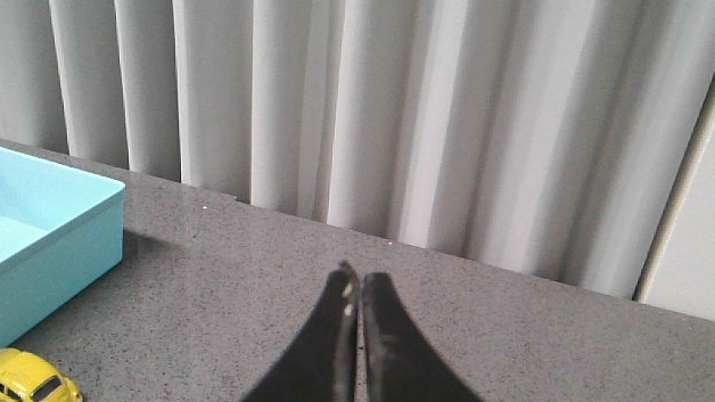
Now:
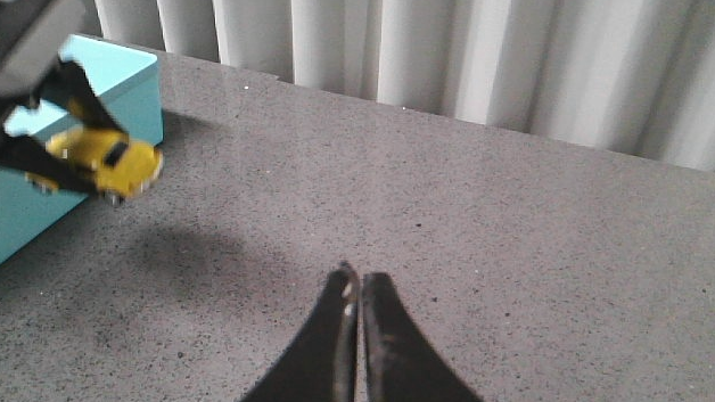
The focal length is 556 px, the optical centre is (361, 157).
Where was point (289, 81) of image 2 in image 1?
[246, 202]
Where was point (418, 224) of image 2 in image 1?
hidden
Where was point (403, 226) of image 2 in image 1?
hidden
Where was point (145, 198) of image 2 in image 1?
[100, 320]
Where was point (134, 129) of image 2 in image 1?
[97, 252]
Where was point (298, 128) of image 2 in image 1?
[253, 249]
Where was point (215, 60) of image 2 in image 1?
[177, 181]
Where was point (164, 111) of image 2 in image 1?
[125, 231]
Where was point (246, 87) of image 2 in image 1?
[205, 207]
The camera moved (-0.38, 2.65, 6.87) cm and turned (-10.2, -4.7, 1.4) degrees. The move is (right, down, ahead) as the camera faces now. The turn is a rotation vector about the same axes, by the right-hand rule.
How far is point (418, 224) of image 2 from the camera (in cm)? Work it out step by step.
In image 1: hidden, so can't triangulate
Depth ≈ 54.5 cm
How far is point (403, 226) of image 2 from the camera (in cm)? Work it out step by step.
In image 1: hidden, so can't triangulate
Depth ≈ 54.3 cm
